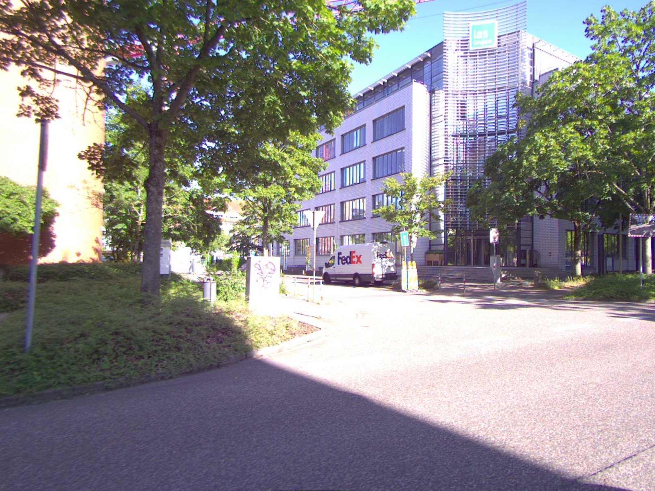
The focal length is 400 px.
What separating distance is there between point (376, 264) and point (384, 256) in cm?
84

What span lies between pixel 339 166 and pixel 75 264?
32.2m

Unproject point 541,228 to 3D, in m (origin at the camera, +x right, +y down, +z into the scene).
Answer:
(16.98, -1.32, 32.36)

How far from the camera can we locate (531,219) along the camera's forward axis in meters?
33.1

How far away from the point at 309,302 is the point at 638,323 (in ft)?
27.8

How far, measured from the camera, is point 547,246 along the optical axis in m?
31.9

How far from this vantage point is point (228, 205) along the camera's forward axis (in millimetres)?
26524

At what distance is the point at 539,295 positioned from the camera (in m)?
16.9

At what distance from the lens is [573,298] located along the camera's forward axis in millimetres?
15670

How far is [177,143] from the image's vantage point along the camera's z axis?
1089 cm

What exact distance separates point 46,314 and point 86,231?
55.2 ft

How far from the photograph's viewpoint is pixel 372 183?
38599 mm

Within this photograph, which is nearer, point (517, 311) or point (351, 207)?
point (517, 311)

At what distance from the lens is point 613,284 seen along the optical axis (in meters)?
16.9

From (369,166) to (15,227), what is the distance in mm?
29007

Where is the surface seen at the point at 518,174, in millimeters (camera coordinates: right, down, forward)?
(9515, -3422, 20322)

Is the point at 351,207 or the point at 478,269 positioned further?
the point at 351,207

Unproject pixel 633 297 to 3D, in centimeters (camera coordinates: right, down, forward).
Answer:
(1219, 199, 1628)

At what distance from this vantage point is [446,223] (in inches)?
1605

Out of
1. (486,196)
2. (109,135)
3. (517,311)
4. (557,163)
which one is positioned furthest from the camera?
(486,196)

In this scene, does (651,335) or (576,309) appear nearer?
(651,335)

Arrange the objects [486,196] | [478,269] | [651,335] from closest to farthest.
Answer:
[651,335], [486,196], [478,269]

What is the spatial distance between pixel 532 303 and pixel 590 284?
19.8 feet
